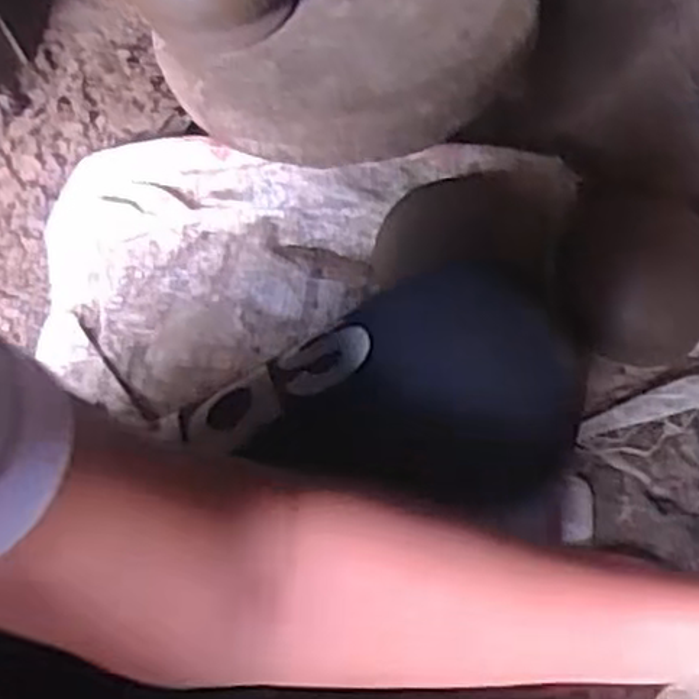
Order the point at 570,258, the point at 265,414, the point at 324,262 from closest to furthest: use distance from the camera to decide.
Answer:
the point at 265,414, the point at 570,258, the point at 324,262

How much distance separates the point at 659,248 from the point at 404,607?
543mm

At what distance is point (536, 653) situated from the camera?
373mm

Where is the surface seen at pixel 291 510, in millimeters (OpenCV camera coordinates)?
(-19, 55, 354)

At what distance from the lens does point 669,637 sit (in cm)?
36.9

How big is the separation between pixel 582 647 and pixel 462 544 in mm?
62

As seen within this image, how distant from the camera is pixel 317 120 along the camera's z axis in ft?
2.671

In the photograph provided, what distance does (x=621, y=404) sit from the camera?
0.832 metres

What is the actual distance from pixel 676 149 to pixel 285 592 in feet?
2.607

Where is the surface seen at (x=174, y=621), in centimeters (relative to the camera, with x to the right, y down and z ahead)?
(-5.3, 8.4, 32.5)

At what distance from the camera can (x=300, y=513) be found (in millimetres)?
355

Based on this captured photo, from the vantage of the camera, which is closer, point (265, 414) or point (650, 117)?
point (265, 414)

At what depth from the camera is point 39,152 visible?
101.6cm

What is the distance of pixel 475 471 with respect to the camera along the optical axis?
44.2cm

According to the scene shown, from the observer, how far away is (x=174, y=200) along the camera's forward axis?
935 mm

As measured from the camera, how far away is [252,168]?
0.915 metres

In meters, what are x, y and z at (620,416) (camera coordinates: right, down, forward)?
(0.234, 0.057, 0.828)

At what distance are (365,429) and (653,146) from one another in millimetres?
686

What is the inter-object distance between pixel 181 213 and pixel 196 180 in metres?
0.035

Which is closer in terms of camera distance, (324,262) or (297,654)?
(297,654)

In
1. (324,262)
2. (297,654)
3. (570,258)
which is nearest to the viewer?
(297,654)

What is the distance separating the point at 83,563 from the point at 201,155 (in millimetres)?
675

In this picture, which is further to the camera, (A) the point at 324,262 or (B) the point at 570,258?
(A) the point at 324,262
